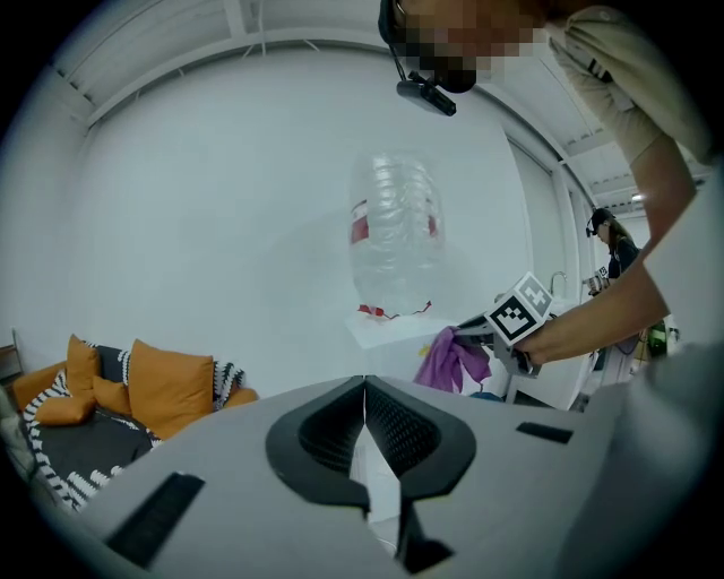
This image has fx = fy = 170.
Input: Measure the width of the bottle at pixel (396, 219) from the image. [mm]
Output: ~236 millimetres
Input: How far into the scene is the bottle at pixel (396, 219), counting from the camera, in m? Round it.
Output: ~0.38 metres
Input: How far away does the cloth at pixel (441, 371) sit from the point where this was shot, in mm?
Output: ~338 millimetres
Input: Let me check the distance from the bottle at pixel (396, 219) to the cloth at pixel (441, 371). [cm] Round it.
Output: ~36 centimetres
